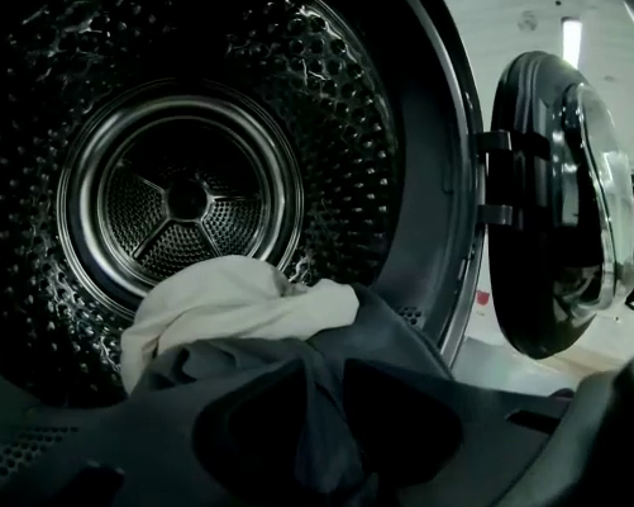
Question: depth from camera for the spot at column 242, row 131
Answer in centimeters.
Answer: That's 43.3 centimeters.

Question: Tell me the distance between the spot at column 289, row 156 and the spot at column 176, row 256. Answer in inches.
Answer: roughly 14.8 inches

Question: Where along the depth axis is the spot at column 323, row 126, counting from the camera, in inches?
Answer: Approximately 14.6 inches.

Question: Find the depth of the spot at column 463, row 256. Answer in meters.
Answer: The spot at column 463, row 256 sits about 0.155 meters away.

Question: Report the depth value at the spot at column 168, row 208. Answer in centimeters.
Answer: Estimated at 37.3 centimeters.

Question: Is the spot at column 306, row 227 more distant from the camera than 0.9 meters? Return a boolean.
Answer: false

